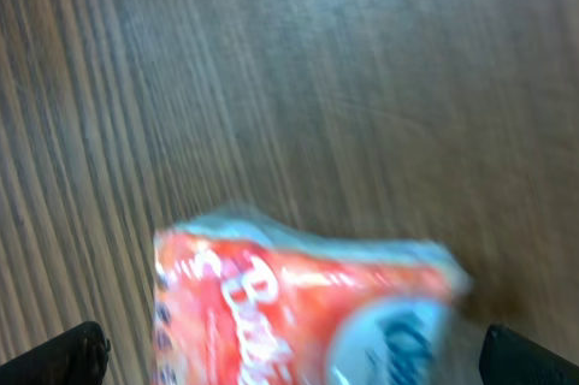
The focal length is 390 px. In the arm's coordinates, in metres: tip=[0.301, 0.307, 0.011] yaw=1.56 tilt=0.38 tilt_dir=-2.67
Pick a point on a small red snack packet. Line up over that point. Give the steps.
Small red snack packet: at (297, 327)
Where the gripper would land: (292, 343)
Offset right in the picture ≈ 0.003 m
Offset up in the picture ≈ 0.008 m
Picture right, in the arm's axes = (cos(yaw), sin(yaw)) = (cos(1.56), sin(1.56)) = (0.011, 1.000)
Picture up, in the arm's axes = (-sin(yaw), cos(yaw)) = (-1.000, 0.011)
Move = offset right * picture right + offset up * picture up = 0.003 * (0.011, 1.000) + 0.008 * (-1.000, 0.011) = (-0.008, 0.003) m
Target = tip + move = (0.301, 0.307) + (-0.008, 0.003) = (0.293, 0.310) m
Length of the move = sqrt((-0.008)^2 + 0.003^2) = 0.009 m
Lined up to begin with (within 0.02 m)? 0.009 < 0.02, so yes
